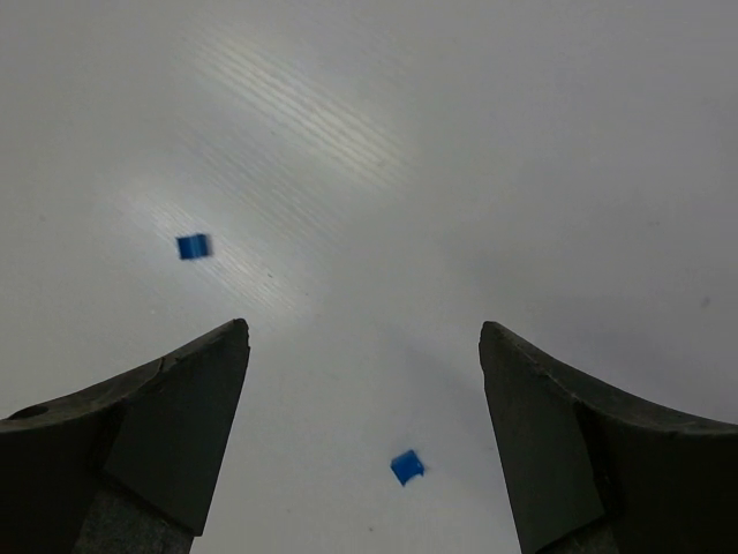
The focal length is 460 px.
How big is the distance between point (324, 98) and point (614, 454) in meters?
0.27

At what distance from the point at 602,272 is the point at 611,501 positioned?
8.84 inches

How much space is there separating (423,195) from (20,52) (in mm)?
302

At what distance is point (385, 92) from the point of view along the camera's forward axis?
0.904 feet

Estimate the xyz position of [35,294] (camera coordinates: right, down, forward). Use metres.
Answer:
(-0.255, 0.015, 0.332)

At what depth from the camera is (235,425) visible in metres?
0.31

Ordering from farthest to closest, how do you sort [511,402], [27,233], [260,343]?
1. [27,233]
2. [260,343]
3. [511,402]

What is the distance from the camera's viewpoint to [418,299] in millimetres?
284

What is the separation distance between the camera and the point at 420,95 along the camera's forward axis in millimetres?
272

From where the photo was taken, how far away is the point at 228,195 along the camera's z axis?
0.30 m

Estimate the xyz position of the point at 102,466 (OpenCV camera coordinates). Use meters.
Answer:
(-0.045, 0.032, 0.074)

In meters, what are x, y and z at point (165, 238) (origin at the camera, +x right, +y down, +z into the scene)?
(-0.147, -0.025, 0.310)

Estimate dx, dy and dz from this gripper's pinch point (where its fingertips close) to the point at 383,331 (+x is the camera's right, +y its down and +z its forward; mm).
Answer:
(9, 18, 141)

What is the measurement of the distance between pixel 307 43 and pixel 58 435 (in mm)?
274

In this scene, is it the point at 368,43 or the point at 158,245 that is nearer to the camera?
the point at 368,43

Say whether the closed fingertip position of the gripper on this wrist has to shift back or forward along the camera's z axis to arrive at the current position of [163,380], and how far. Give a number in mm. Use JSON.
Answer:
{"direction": "back", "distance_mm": 55}

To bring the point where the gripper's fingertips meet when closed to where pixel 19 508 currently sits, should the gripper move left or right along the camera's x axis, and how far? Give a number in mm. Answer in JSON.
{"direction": "left", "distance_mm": 42}

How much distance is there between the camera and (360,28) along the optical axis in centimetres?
27.5

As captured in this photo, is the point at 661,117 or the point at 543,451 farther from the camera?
the point at 661,117

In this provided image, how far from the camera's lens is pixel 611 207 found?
26.0cm

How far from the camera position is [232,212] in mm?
300

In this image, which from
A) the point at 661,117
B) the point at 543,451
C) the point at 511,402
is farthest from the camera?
the point at 661,117

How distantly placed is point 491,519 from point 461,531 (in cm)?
2.1

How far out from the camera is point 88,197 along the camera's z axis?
0.32 m

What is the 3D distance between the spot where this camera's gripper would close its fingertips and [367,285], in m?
0.14

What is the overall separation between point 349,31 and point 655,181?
0.20m

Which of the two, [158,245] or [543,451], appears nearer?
[543,451]
